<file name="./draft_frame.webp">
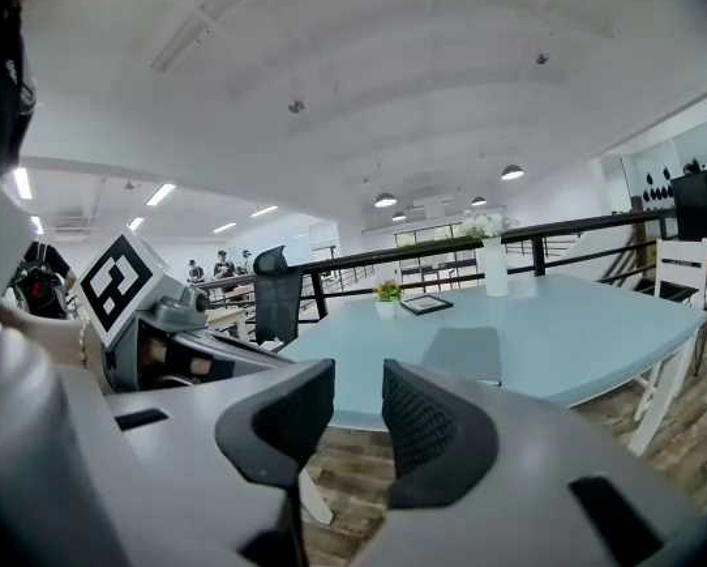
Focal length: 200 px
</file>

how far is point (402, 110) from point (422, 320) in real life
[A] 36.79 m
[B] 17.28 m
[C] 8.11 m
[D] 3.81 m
D
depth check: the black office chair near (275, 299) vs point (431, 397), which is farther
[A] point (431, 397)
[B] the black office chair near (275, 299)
B
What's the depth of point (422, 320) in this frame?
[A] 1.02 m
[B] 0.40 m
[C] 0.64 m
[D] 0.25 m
C
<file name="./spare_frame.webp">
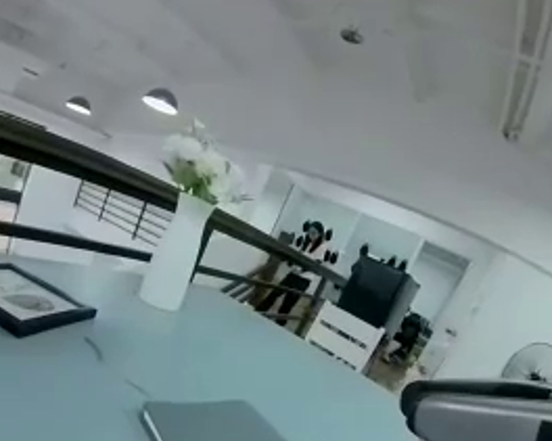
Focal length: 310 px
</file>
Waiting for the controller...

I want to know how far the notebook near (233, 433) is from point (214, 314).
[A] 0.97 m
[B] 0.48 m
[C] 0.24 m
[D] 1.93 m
B
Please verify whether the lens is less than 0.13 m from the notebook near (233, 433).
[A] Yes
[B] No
B
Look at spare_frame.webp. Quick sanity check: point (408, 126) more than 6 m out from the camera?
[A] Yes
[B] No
B
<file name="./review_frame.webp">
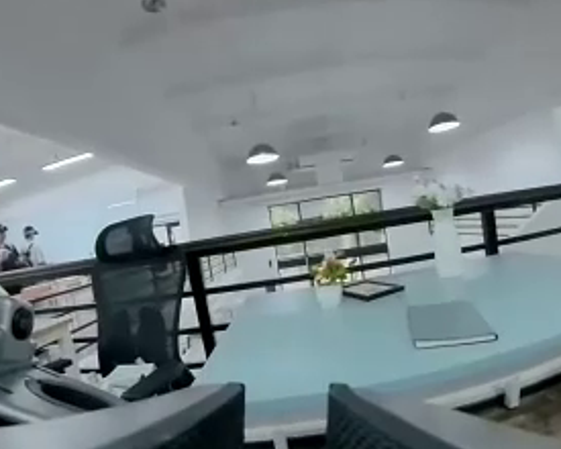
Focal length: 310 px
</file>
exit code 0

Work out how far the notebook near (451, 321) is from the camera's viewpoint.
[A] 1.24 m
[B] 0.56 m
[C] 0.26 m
B
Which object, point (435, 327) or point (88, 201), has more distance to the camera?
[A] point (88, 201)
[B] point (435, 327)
A
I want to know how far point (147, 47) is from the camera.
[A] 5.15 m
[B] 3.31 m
B
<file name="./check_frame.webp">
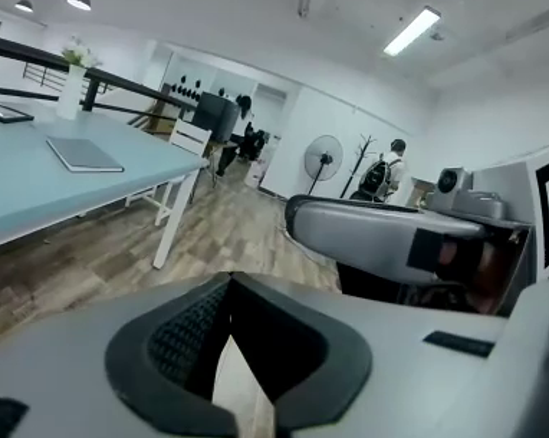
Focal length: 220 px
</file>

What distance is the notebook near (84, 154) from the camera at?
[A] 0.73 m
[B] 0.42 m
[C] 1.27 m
B
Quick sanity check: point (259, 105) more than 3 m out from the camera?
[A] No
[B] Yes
B
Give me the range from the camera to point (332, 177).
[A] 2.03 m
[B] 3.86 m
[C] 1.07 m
B
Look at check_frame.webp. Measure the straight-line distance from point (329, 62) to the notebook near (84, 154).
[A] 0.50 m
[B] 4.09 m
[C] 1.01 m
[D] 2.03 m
B
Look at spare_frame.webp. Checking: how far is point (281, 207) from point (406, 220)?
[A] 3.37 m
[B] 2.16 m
B
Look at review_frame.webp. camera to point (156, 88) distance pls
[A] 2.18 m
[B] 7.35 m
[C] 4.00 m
C
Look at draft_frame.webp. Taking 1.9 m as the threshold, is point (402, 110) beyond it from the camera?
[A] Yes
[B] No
A
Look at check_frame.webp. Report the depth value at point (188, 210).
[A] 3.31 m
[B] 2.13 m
B
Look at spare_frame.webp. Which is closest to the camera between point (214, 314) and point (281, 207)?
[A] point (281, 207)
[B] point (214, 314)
B
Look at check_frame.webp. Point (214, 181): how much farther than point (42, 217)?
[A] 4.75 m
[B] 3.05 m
B
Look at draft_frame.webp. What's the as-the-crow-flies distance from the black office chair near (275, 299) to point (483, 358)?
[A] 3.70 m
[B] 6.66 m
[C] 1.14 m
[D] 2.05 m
C
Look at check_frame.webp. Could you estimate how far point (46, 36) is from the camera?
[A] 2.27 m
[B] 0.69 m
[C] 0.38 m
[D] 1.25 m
A
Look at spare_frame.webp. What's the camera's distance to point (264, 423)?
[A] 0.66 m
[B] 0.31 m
B
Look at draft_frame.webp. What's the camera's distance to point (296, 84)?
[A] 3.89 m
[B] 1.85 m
B
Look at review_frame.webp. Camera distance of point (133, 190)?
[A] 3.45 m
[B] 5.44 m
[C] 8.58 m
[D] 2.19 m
B
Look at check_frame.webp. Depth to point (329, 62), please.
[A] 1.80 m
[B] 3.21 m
B
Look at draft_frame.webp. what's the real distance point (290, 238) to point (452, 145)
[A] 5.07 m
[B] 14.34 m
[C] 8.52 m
A
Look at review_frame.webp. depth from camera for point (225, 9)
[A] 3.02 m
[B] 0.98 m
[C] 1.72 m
A
